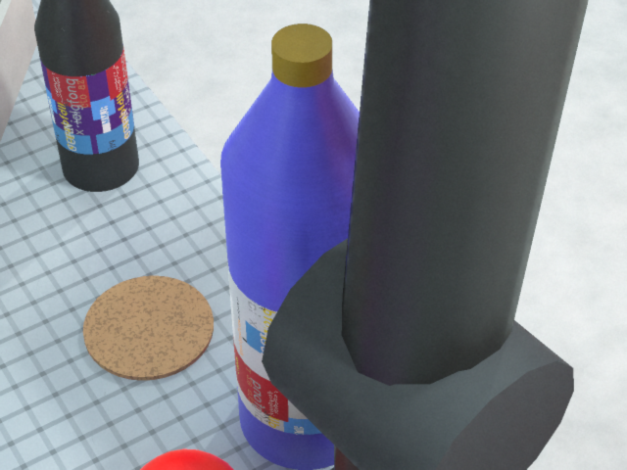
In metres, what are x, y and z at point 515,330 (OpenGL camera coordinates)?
(0.094, -0.044, -0.611)

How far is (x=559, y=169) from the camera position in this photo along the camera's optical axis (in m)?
2.032

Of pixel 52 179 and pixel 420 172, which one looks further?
pixel 52 179

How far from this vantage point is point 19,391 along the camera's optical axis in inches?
34.81

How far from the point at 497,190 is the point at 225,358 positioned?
42.8cm

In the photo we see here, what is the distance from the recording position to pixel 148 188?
3.326ft

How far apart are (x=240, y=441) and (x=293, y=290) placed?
254 mm

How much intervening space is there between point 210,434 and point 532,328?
40.49 inches

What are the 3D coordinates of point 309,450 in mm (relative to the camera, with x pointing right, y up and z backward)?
(-3, -135, -825)

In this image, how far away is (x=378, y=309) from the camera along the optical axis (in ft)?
1.863

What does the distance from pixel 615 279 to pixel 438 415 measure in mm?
1354

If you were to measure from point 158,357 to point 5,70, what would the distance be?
0.297 metres

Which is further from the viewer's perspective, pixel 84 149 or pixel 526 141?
pixel 84 149

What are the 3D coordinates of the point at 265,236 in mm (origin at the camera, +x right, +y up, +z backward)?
(-25, -1, -687)

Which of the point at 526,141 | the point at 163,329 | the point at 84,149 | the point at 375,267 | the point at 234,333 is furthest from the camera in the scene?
the point at 84,149

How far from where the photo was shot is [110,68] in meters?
0.934

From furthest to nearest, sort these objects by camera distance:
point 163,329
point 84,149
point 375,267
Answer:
1. point 84,149
2. point 163,329
3. point 375,267

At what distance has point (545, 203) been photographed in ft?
6.508

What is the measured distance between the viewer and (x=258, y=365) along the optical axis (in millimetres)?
777

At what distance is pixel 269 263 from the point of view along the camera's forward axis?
70.2 centimetres

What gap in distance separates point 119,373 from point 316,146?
0.980ft

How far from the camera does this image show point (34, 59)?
1.119 metres

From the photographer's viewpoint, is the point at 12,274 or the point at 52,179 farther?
the point at 52,179
